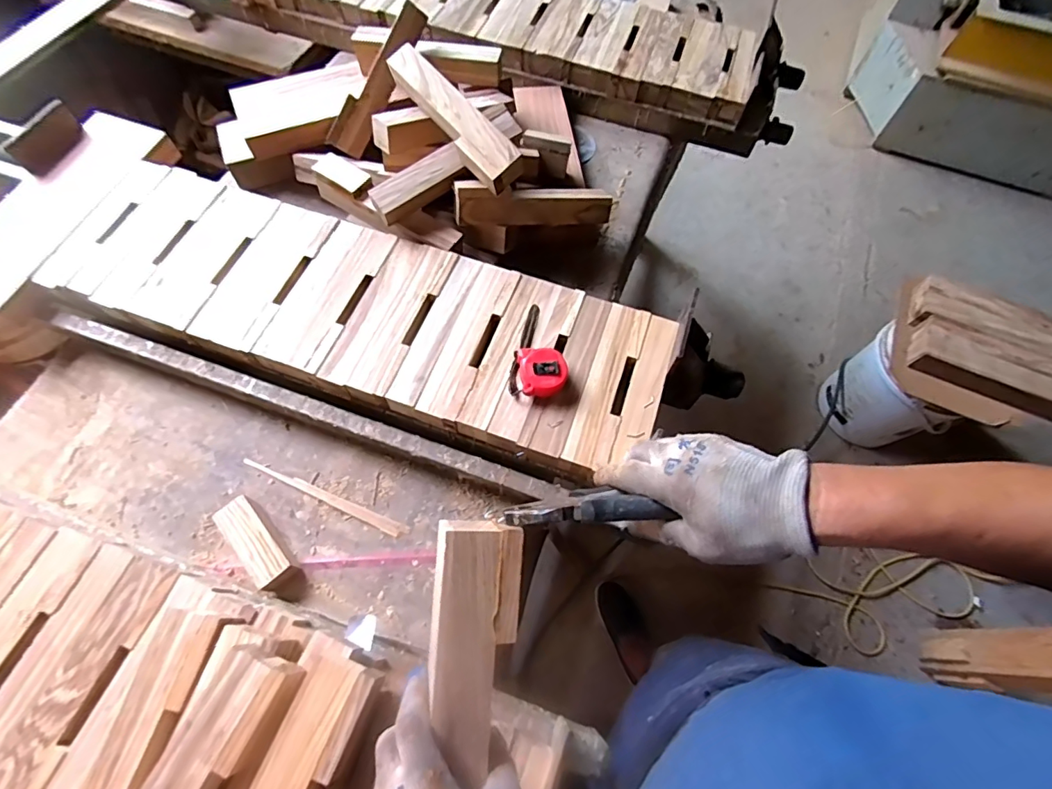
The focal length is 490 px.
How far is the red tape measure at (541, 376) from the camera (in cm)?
64.9
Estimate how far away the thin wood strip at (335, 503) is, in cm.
68.0
